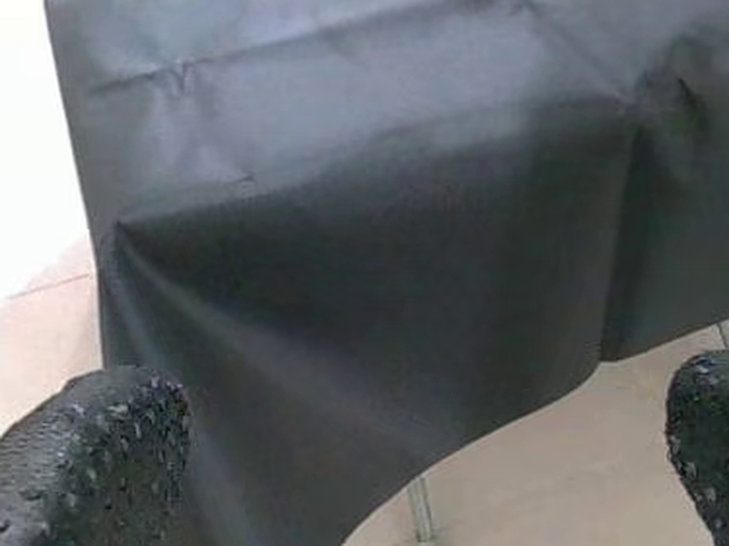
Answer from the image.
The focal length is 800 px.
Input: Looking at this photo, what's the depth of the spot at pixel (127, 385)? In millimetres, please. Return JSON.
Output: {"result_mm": 90}
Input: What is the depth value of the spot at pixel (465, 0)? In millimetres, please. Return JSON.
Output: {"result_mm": 297}
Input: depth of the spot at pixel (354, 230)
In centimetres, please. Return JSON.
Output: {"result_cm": 24.1}
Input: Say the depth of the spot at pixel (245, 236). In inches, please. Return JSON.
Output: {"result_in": 9.2}
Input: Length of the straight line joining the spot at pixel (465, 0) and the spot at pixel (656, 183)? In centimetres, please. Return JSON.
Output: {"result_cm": 9.8}
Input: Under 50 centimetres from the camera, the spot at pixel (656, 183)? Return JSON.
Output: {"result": true}
